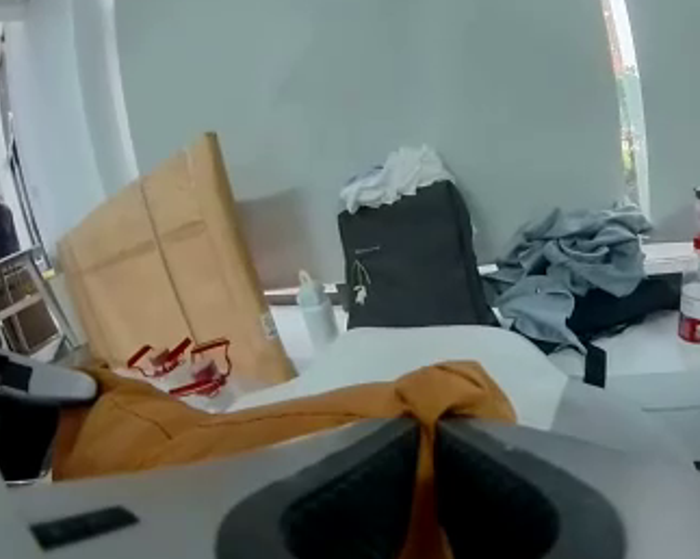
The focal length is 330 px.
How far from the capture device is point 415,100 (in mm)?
694

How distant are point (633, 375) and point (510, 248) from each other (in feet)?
1.183

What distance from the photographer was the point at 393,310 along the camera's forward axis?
2.386ft

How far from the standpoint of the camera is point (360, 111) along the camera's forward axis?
0.769 metres

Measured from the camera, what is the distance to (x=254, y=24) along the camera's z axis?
0.804 m

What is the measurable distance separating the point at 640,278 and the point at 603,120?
347 millimetres

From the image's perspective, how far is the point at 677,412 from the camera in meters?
0.368

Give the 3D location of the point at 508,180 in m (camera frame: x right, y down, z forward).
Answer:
(0.356, -0.227, 0.668)

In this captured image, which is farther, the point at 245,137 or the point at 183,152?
the point at 245,137

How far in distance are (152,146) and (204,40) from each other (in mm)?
504

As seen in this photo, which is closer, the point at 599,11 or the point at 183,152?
the point at 599,11

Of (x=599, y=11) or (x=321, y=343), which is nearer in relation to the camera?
(x=599, y=11)

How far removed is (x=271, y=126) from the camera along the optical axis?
915 mm

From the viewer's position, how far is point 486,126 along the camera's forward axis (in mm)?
642

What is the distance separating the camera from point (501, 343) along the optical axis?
47.1 cm

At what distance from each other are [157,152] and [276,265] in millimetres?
710

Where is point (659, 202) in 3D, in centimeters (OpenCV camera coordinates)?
(65.6, -16.2, 49.6)

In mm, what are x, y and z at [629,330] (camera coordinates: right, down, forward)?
(549, 113, 504)

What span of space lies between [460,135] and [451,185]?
0.129 m

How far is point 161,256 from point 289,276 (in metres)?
0.426

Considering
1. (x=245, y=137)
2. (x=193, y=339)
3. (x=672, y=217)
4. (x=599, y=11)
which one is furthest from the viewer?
(x=193, y=339)

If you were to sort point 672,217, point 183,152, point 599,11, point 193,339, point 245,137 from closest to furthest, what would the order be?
point 599,11, point 672,217, point 183,152, point 245,137, point 193,339

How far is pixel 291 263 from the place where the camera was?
108.6 cm
